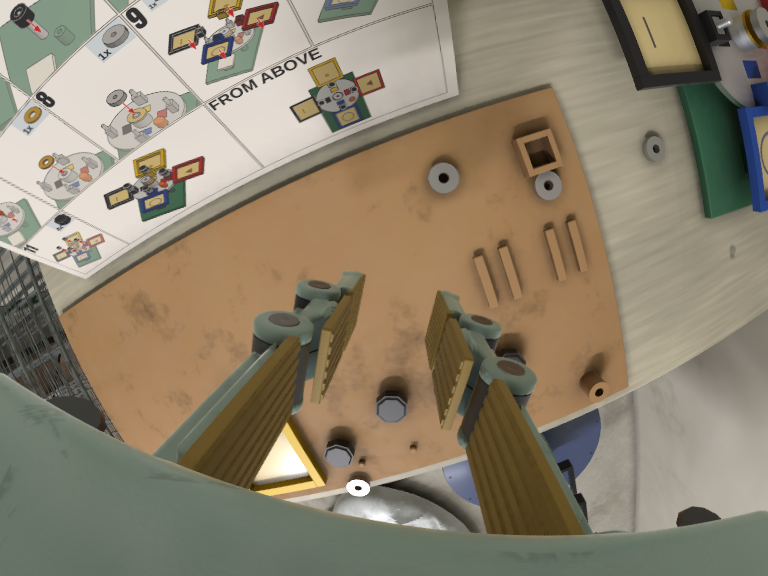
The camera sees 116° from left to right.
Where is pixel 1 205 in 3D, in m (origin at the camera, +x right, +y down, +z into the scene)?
(-0.307, -0.066, 0.189)

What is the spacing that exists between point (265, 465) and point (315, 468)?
61 millimetres

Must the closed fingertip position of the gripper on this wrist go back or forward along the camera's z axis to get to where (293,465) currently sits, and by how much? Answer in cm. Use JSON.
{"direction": "forward", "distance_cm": 16.4}

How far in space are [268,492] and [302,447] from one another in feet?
0.277

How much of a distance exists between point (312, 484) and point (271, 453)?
0.176 feet

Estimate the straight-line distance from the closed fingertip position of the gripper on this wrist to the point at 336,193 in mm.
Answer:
144

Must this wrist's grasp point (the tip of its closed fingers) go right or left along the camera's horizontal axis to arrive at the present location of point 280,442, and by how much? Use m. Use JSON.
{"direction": "left", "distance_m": 0.111}

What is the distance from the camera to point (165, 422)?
363mm

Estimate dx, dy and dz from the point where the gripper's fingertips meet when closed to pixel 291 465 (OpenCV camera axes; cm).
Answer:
(-10.3, 16.9, 16.4)

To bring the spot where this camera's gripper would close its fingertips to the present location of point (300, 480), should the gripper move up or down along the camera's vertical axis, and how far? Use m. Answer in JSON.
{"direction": "down", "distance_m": 0.186}

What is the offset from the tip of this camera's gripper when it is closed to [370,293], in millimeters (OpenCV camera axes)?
(-17, -13, 117)

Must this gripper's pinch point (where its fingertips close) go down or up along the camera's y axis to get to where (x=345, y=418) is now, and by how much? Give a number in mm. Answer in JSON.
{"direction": "down", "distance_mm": 107}

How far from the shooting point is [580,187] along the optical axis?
11.28 inches

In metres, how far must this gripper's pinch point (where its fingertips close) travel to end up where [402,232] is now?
0.122

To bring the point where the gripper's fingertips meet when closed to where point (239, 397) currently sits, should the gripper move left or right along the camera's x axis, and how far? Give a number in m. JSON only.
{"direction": "left", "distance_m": 0.039}

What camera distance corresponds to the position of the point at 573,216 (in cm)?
29.3

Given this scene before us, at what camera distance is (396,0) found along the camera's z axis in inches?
7.17

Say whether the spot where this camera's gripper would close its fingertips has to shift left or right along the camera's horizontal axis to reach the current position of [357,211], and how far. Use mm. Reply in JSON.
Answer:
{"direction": "left", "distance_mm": 27}

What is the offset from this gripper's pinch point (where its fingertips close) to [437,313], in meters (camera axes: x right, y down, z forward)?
(0.023, -0.004, 0.001)

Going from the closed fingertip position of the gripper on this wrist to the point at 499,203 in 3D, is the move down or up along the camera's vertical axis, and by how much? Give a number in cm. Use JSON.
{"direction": "up", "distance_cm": 8.6}
